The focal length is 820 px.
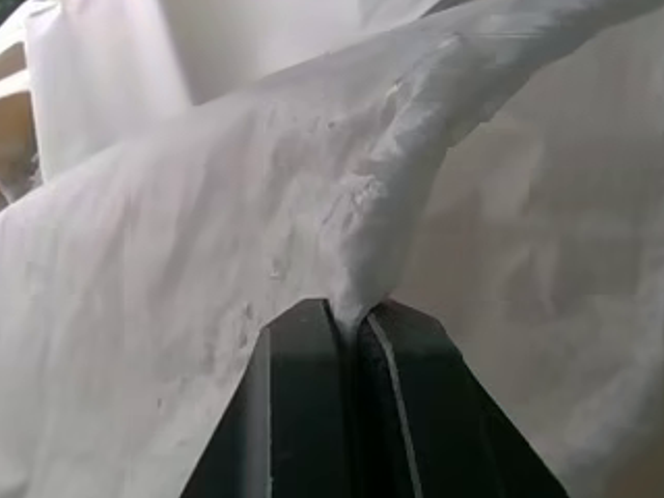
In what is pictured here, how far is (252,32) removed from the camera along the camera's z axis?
41.9 centimetres

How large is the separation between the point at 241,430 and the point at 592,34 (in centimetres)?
7.5

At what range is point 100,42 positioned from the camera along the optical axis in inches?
15.97

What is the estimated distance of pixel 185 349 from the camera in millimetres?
148

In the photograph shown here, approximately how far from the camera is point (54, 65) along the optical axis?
42.0 cm

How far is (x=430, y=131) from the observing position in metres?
0.10

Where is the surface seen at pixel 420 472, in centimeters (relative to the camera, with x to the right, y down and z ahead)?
(0.7, 1.8, 6.5)

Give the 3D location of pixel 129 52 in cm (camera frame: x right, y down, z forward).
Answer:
(-9.6, -9.3, 38.7)

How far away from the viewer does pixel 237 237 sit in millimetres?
150

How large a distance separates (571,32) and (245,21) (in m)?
0.33

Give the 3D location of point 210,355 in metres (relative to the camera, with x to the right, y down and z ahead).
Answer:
(-0.021, 0.019, 0.143)

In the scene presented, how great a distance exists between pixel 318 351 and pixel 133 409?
8.5cm

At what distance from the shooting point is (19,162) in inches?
20.48

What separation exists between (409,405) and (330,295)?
0.03 metres

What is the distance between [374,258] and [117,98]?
309 millimetres

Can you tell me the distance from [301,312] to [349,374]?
1.2 cm

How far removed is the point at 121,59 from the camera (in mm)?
389

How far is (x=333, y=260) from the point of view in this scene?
0.307 feet
